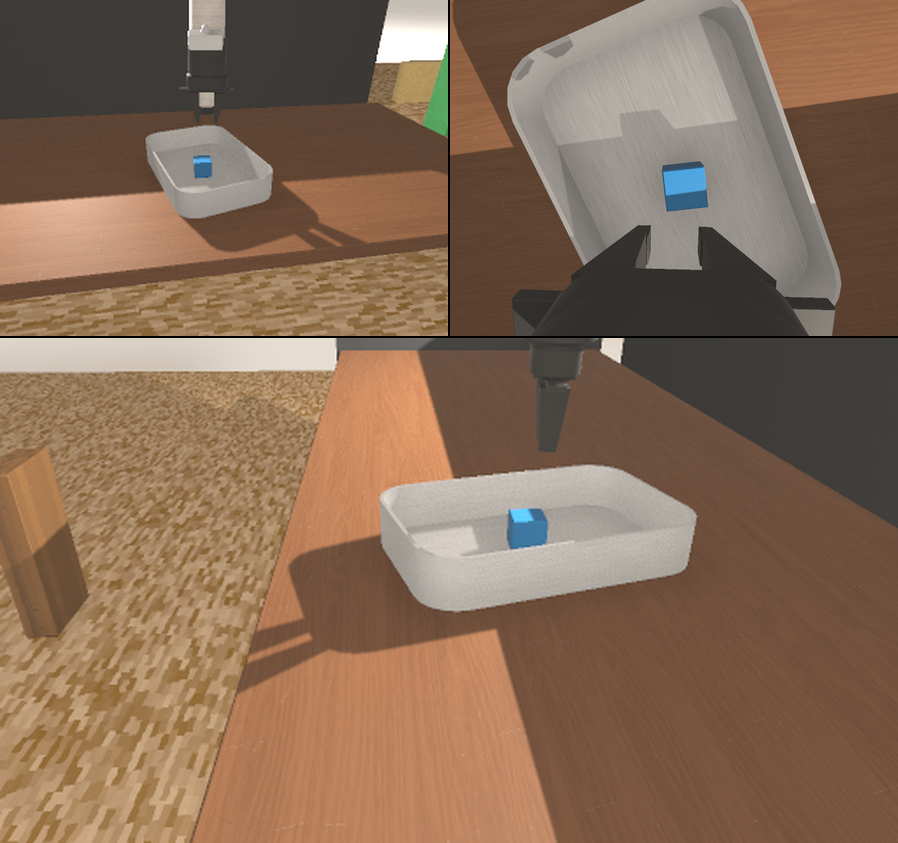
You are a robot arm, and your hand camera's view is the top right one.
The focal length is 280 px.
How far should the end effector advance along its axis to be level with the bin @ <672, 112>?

11.2 centimeters.

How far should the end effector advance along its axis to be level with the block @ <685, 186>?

7.6 centimeters.

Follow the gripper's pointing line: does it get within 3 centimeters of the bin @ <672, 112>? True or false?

False.

